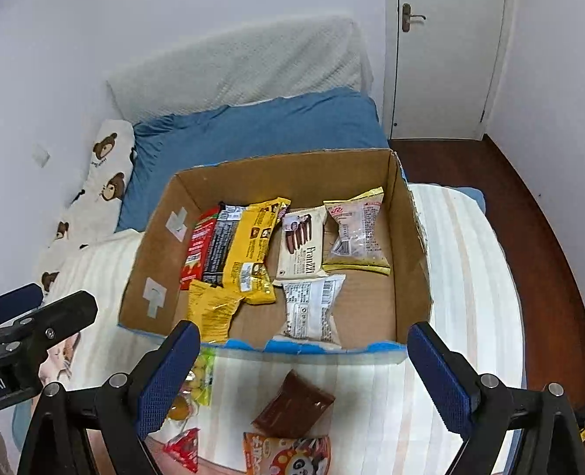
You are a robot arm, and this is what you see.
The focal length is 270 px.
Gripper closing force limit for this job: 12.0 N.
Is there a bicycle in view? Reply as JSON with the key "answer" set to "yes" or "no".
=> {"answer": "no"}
What is the true 3D distance from the crumpled yellow bag @ column 211, row 308 to the small red packet @ column 185, row 447? Use centimeters.
=> 20.0 centimetres
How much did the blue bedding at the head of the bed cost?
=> I can't tell its price from a photo.
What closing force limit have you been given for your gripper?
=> My gripper's closing force limit is 12.0 N.
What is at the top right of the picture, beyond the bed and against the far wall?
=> A white door
